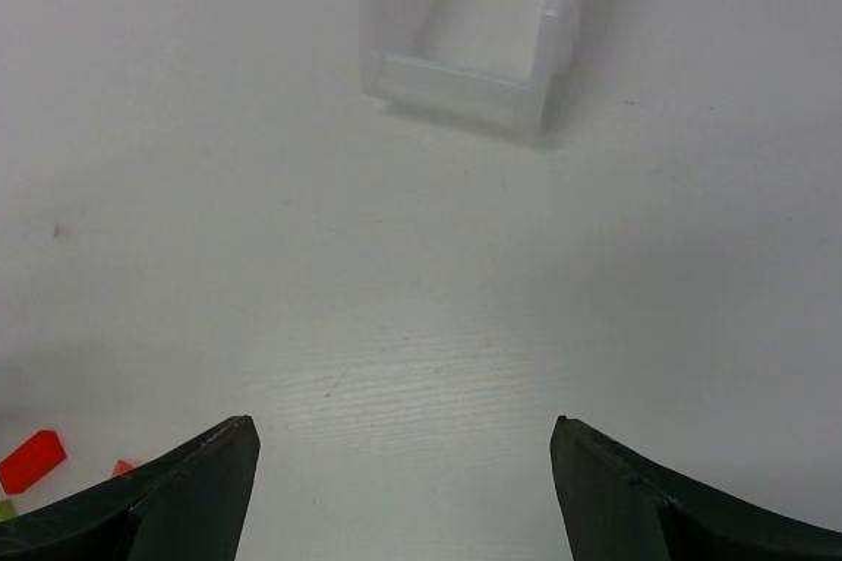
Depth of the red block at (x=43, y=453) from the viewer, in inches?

~16.6 inches.

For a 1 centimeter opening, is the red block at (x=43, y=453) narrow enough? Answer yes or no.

No.

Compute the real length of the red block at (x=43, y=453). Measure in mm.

~55 millimeters.

